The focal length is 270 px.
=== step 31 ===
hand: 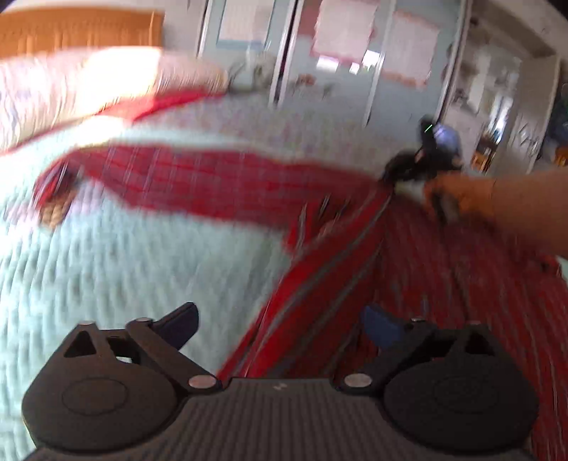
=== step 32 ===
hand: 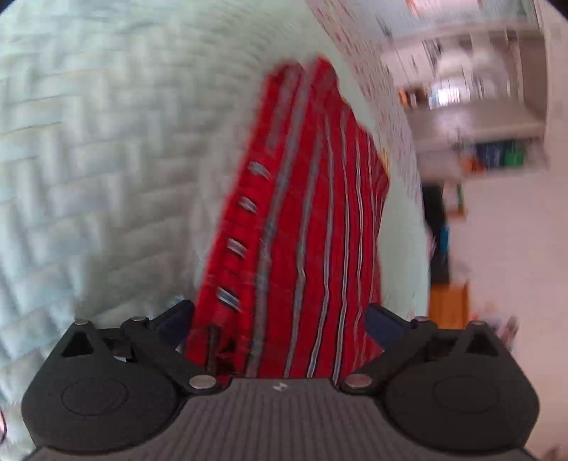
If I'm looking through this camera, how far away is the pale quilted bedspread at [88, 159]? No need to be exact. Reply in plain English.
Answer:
About 10 cm from the camera.
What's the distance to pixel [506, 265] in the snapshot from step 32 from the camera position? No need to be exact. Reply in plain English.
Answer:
Maybe 151 cm.
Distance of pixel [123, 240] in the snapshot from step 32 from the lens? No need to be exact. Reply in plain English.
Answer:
Approximately 12 cm.
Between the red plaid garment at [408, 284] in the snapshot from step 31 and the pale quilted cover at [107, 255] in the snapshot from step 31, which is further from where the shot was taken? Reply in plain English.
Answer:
The farther one is the red plaid garment.
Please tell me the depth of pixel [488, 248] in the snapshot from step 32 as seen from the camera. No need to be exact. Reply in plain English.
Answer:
It's roughly 166 cm from the lens.
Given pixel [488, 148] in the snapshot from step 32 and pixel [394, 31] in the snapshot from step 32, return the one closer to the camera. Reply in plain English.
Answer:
That would be pixel [394, 31] in the snapshot from step 32.
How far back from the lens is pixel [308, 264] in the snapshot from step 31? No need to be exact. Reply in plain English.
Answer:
Looks like 21 cm.
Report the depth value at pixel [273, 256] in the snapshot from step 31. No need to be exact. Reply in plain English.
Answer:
The camera is 28 cm from pixel [273, 256] in the snapshot from step 31.
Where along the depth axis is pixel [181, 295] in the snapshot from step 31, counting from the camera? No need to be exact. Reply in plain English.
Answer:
Maybe 21 cm.
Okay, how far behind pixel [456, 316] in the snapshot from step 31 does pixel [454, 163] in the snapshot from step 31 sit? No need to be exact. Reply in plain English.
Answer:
Estimated 15 cm.
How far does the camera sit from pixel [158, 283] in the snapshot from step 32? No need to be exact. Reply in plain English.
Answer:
The depth is 13 cm.
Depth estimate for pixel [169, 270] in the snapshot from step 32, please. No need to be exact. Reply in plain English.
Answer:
Approximately 14 cm.
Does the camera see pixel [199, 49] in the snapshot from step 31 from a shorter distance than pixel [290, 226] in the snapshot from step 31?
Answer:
No
